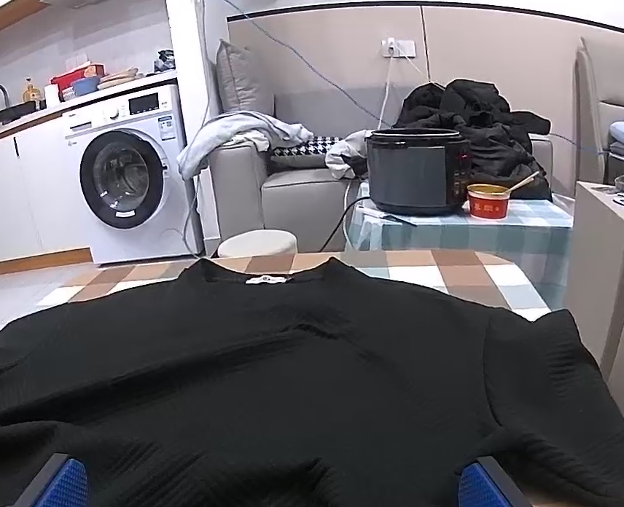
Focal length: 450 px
is point (216, 447) nearer to camera compared to point (210, 230)
=> yes
camera to point (577, 367) distance pls
No need to be exact.
=> ~0.4m
Check whether the distance from the camera to point (96, 140) exceeds 4m.
=> no
Pick the nearer of point (192, 54) and point (111, 432).
=> point (111, 432)
